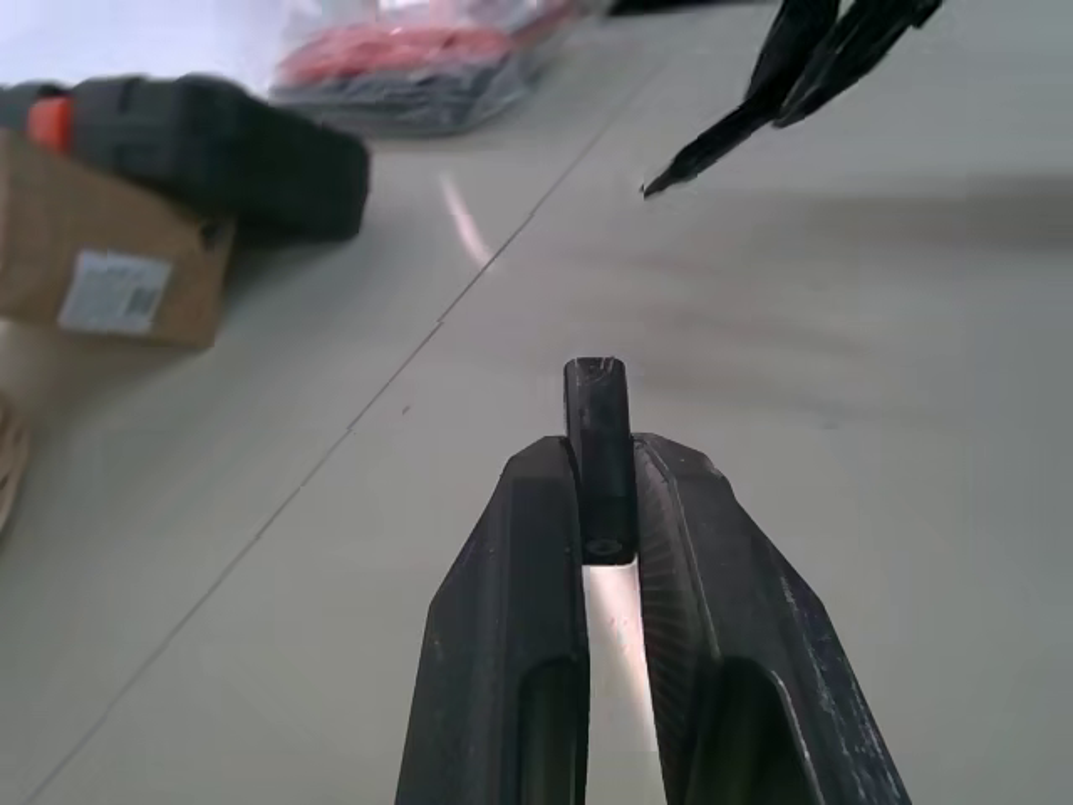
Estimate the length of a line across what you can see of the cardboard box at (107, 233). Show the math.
True span: about 8.0 cm
Opposite edges: (89, 332), (118, 179)
Span in the image = sqrt((118 - 89)^2 + (332 - 179)^2) = 156 px
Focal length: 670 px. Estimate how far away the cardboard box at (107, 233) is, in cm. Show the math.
Distance = focal length * true span / span in the image = 670 * 8.0 / 156 = 34.4 cm
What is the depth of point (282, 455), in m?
0.307
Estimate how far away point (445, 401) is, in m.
0.309
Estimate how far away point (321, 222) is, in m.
0.418
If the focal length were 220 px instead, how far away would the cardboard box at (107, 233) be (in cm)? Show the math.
Distance = focal length * true span / span in the image = 220 * 8.0 / 156 = 11.3 cm
